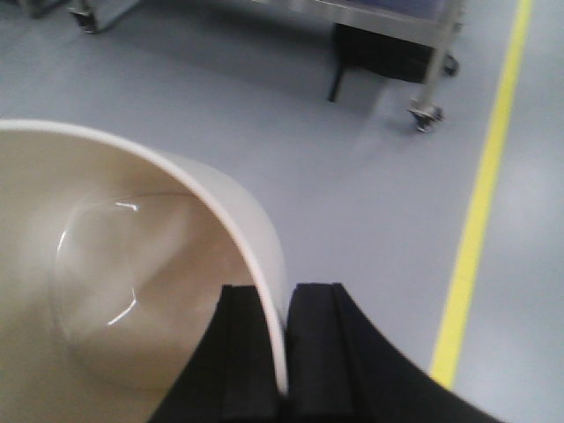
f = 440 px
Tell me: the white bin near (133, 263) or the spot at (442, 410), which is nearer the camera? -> the spot at (442, 410)
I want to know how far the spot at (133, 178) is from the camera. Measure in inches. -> 6.7 inches
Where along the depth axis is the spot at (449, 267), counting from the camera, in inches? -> 48.8 inches
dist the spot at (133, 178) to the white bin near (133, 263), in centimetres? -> 4.5 centimetres
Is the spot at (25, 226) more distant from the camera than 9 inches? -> no
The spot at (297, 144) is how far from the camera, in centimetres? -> 152.9 centimetres
